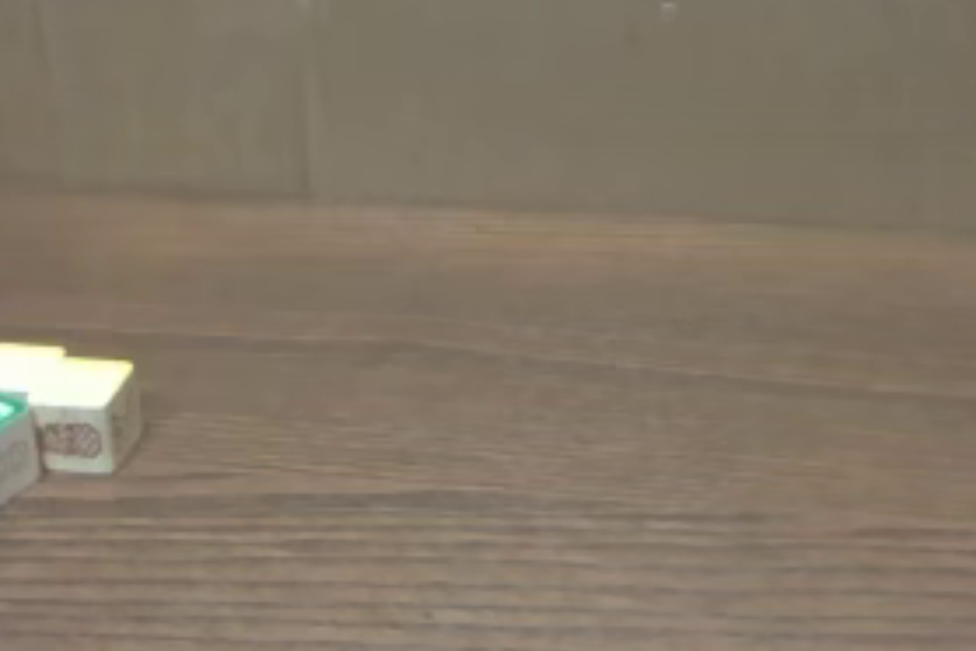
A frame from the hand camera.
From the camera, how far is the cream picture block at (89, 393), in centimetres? It's about 41.3 cm away.
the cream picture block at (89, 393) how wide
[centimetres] Probably around 3.7 cm.
